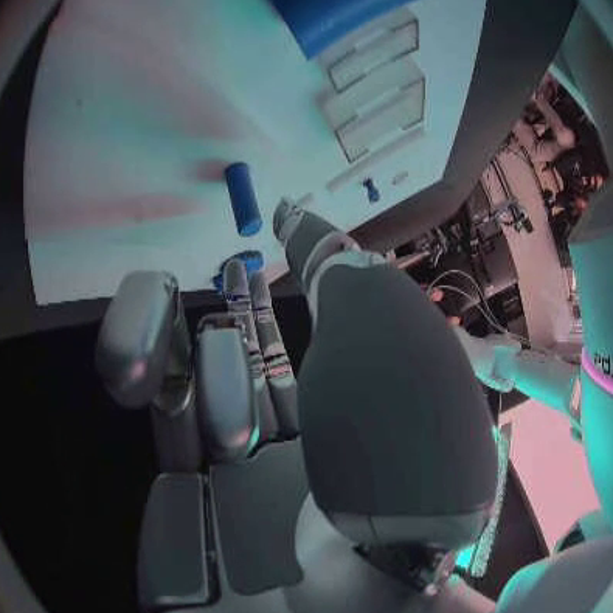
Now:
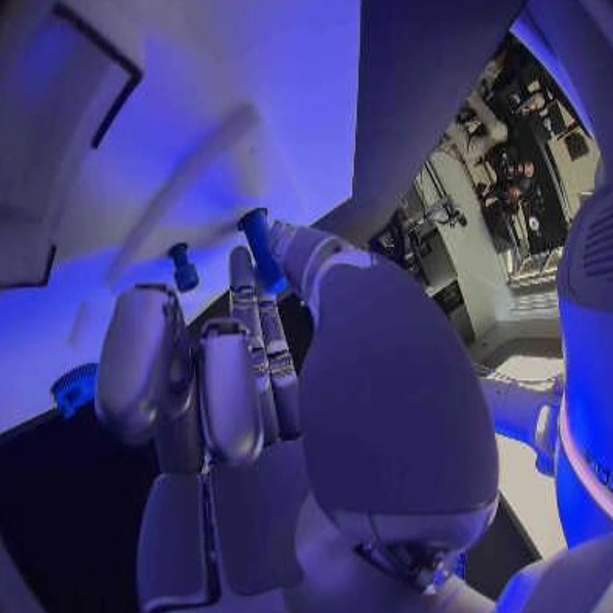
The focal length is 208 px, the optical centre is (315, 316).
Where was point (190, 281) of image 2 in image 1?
[376, 198]
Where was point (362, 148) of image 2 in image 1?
[453, 151]
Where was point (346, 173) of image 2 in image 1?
[442, 163]
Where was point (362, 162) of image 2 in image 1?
[451, 158]
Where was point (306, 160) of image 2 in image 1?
[428, 154]
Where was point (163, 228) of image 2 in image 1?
[372, 168]
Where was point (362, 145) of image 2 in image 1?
[453, 149]
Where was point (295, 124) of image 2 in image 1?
[431, 137]
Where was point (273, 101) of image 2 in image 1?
[428, 128]
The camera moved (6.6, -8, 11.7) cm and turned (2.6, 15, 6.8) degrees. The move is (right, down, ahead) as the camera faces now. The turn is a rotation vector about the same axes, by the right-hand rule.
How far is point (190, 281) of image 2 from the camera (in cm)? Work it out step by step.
In image 1: (376, 198)
Lens distortion: too large to triangulate
Depth ≈ 10.0 cm
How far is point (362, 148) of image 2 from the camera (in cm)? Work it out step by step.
In image 1: (453, 151)
Lens distortion: too large to triangulate
Depth ≈ 13.8 cm
